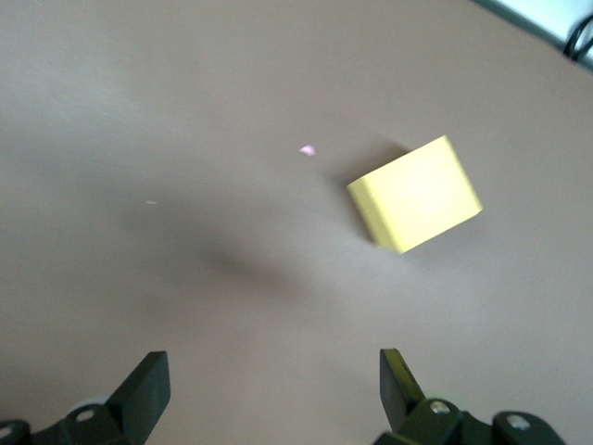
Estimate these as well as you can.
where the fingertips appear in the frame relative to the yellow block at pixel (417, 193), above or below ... below
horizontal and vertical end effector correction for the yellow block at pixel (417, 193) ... 94mm right / 71mm up
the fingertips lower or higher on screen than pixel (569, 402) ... higher
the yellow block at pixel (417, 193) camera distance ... 249mm
